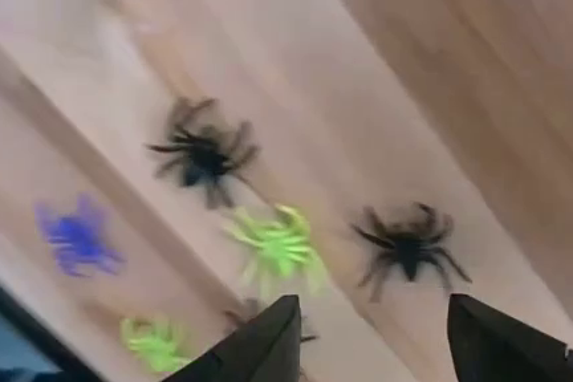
**How far ahead of the fingertips, in the direction they point, is the black spider at (407, 244)? No need to be exact. Tell me briefly.**
About 2cm.

**Which direction along the image's vertical axis must the gripper shift to point at the black spider at (407, 244)? Answer in a sentence.**
Camera frame says up.

